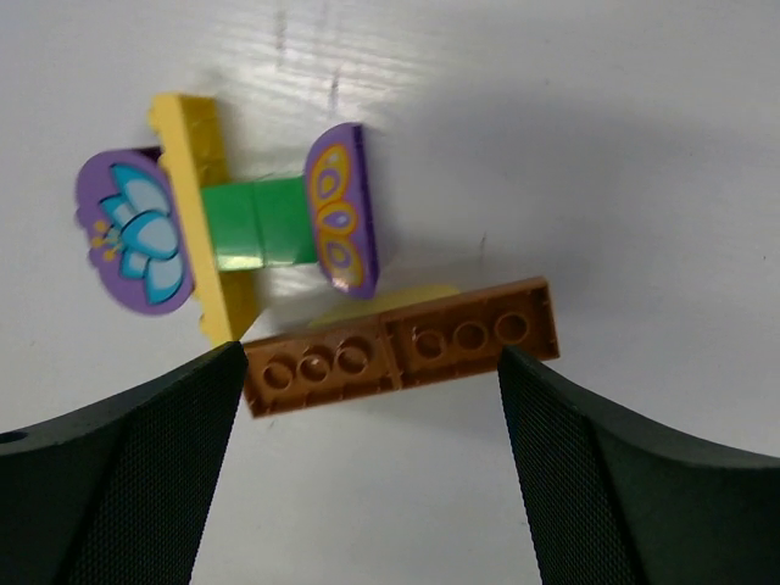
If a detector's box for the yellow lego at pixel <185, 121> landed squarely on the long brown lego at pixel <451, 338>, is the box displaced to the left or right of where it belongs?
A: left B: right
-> B
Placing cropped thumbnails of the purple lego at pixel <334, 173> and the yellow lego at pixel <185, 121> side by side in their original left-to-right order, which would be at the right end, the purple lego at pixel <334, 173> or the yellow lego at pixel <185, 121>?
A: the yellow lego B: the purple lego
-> B
